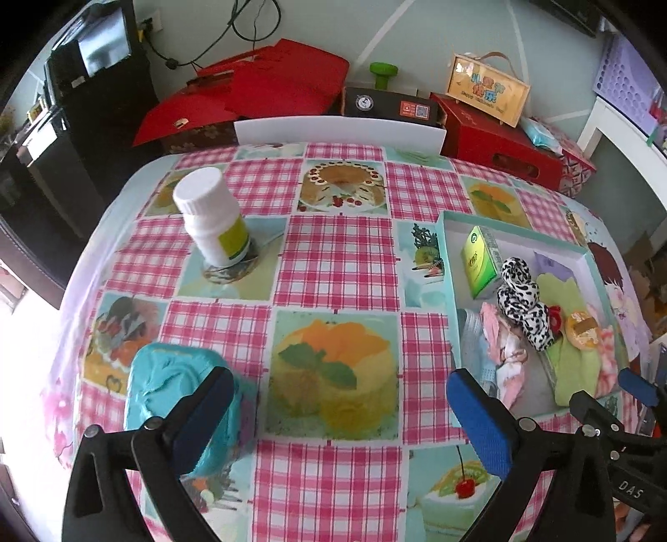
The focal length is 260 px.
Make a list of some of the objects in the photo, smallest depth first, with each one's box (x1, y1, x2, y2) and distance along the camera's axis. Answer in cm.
leopard print scrunchie: [497, 258, 555, 351]; 17.4 cm
shallow storage box: [436, 211, 628, 421]; 18.4 cm
white pill bottle: [173, 167, 250, 268]; 19.6 cm
green small carton: [462, 226, 502, 299]; 21.8 cm
black box: [342, 87, 441, 127]; 34.7 cm
red cardboard box: [430, 93, 562, 191]; 39.4 cm

